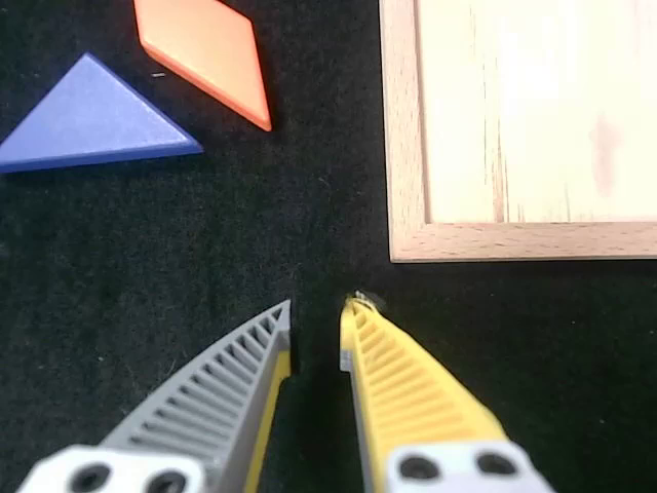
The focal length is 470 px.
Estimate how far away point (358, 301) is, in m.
0.13
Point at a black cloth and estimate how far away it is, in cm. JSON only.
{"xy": [133, 262], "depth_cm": 14.2}
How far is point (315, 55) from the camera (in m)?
0.15
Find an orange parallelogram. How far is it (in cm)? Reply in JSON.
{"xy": [199, 38], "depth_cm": 14.1}
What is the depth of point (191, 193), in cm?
14.4
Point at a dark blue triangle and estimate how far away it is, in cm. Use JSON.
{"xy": [92, 120], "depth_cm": 13.9}
